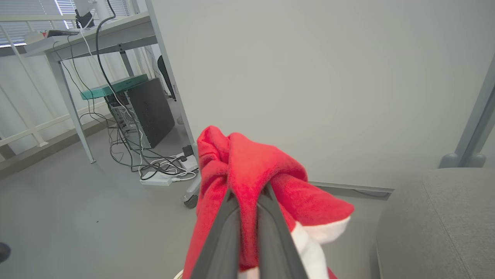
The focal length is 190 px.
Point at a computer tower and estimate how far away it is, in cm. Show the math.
Pixel: (143, 99)
Edge pixels: (131, 87), (154, 147)
Size in pixels = √((154 − 131)² + (147 − 87)²) = 64 px
Physical size ≈ 47.1 cm
Depth = focal length × physical size / size in pixels = 190 × 47.1 / 64 = 139.8 cm
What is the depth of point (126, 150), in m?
1.545
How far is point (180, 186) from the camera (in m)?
1.032
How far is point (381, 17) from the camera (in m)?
0.462
